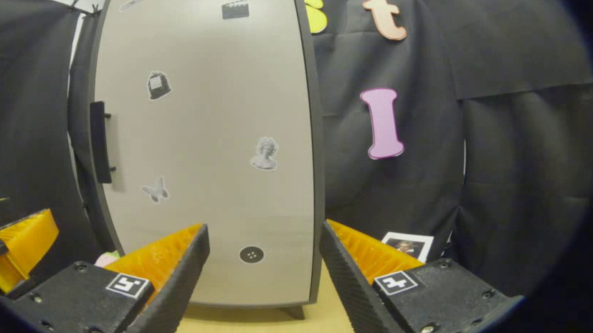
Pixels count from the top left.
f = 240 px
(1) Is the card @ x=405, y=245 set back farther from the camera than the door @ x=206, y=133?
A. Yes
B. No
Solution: A.
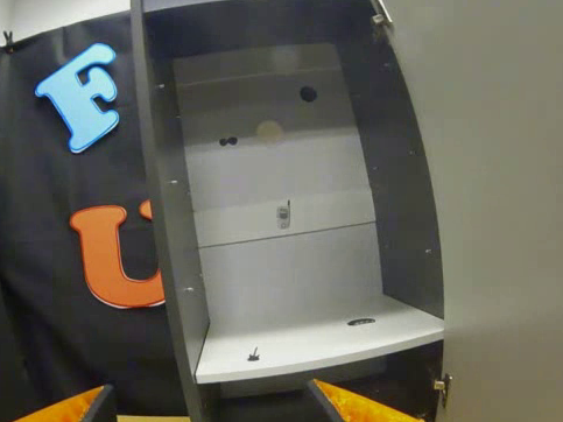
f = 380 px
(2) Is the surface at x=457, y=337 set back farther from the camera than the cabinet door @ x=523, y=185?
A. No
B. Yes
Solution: B.
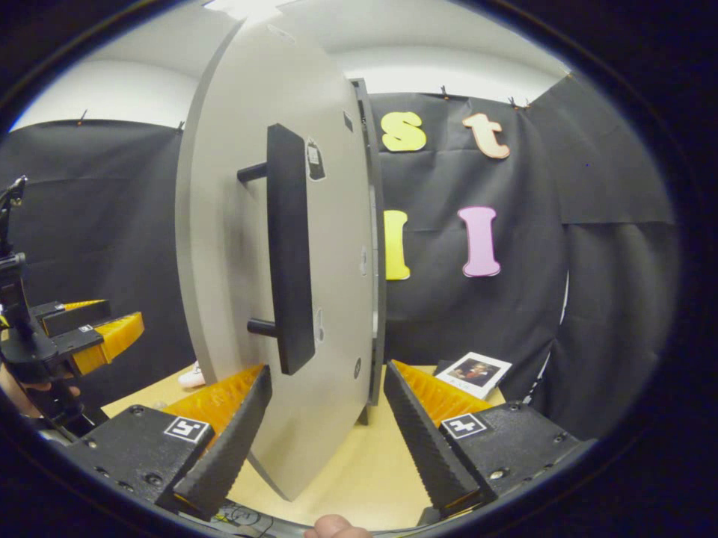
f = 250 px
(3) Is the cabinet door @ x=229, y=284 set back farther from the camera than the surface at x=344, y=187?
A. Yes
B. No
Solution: B.
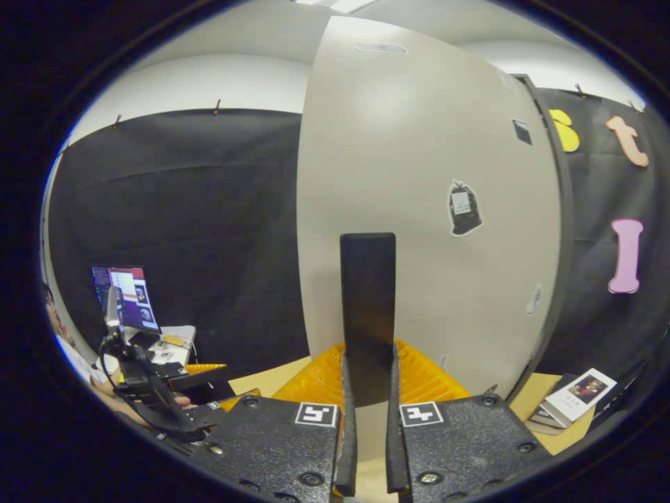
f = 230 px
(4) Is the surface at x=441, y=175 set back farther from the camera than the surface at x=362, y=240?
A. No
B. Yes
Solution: B.
